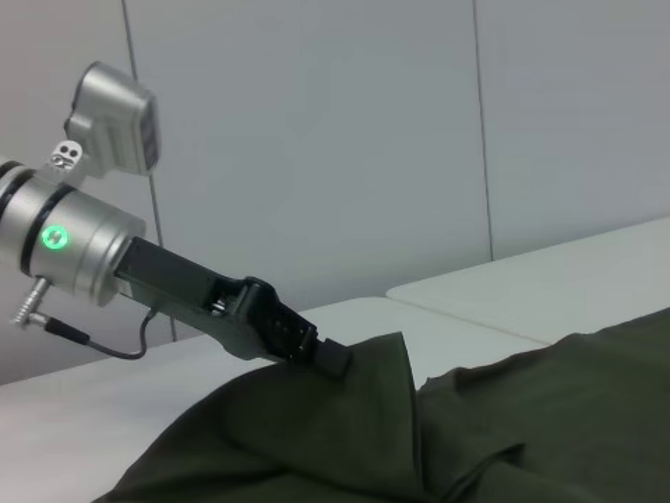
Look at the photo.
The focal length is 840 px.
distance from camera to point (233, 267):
0.879 m
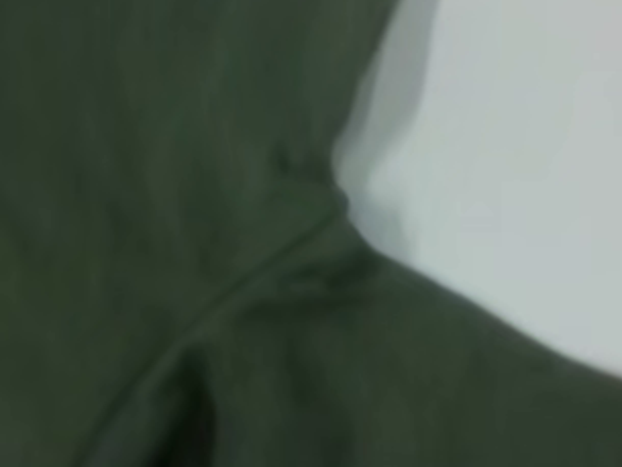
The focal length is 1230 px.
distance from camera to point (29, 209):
0.269 m
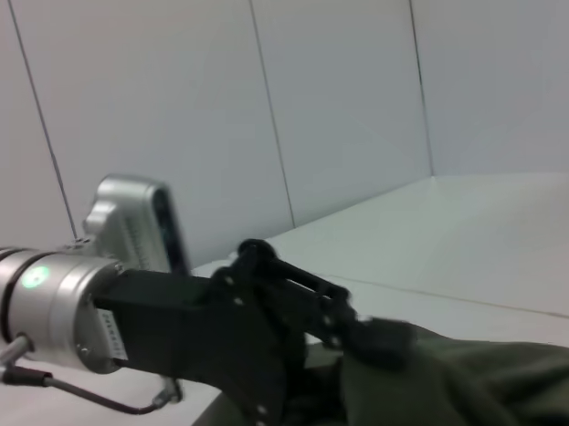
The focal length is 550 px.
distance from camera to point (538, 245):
0.684 m
